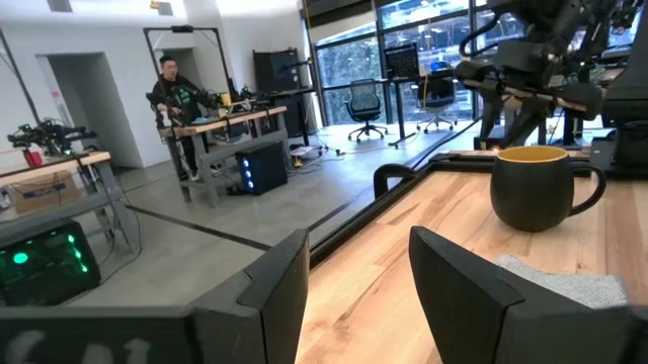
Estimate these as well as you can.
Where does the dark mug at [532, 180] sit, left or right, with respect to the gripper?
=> right
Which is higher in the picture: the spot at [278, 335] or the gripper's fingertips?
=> the gripper's fingertips
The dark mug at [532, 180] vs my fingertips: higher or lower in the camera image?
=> higher
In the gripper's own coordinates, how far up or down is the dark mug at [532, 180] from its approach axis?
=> 3.3 in down
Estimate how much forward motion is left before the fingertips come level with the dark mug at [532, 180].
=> 12.1 in
